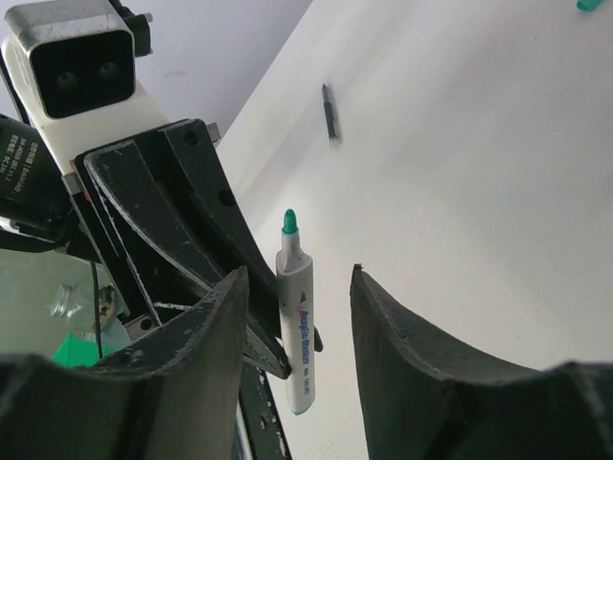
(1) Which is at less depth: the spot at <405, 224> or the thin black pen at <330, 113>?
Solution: The spot at <405, 224> is nearer.
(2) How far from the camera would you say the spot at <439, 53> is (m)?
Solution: 0.42 metres.
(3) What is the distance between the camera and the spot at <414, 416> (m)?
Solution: Maybe 0.06 metres.
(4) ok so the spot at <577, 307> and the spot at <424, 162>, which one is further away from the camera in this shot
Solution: That's the spot at <424, 162>.
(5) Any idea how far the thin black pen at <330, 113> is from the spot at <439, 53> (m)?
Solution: Estimated: 0.15 metres.
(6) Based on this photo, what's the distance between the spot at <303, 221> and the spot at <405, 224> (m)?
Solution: 0.15 metres or so.
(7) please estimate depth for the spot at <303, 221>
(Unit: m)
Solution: 0.50 metres.
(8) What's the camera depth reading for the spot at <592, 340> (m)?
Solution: Maybe 0.24 metres.
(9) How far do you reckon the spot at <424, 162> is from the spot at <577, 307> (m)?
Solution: Straight line: 0.18 metres.
